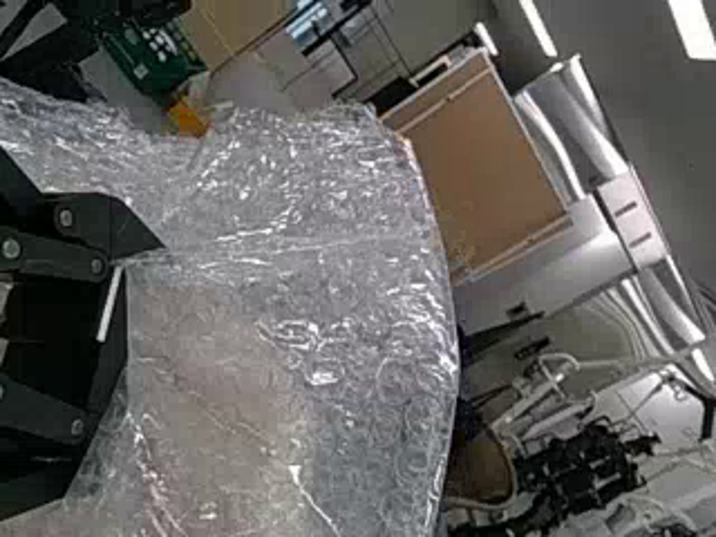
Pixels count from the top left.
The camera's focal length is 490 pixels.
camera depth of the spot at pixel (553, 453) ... 2.67 meters.
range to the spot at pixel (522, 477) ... 2.72 meters.
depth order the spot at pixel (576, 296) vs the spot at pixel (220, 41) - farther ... The spot at pixel (576, 296).
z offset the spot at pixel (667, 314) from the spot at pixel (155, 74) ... 2.20 meters.
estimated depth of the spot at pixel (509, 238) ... 3.66 meters.
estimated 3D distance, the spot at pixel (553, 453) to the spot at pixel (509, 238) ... 1.60 meters.
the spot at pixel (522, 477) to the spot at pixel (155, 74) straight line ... 3.00 meters.
